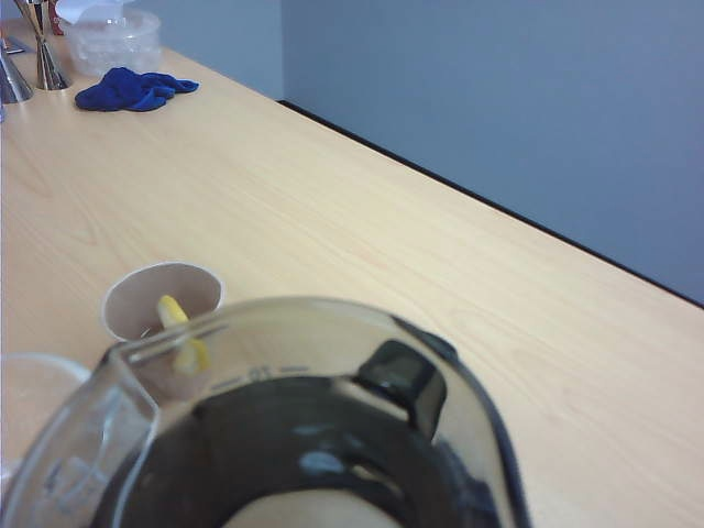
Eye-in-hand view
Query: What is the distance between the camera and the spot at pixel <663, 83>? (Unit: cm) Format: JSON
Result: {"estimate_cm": 142.3}
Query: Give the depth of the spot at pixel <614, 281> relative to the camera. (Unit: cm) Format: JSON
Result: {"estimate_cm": 53.0}
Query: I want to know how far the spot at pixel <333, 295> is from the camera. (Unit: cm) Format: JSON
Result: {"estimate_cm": 47.8}
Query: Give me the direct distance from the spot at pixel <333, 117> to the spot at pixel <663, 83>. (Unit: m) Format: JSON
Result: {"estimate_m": 1.368}
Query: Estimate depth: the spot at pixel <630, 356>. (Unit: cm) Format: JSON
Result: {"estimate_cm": 44.9}
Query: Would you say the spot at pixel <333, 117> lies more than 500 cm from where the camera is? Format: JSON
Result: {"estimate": false}
